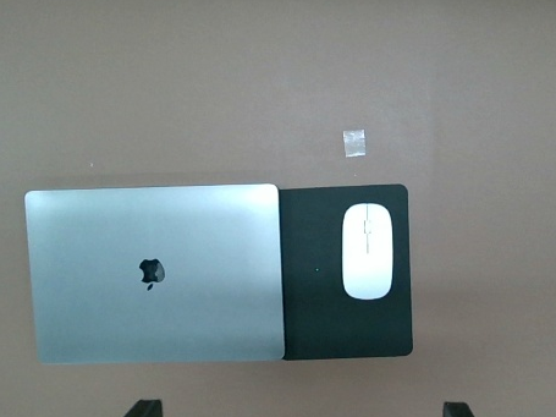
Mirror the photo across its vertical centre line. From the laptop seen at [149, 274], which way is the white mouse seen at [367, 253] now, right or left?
Left.
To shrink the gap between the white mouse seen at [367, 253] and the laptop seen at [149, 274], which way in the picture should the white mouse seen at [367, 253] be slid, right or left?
Left.
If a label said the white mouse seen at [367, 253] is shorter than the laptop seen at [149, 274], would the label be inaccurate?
No.
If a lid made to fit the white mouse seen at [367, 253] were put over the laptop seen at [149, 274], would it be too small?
Yes.
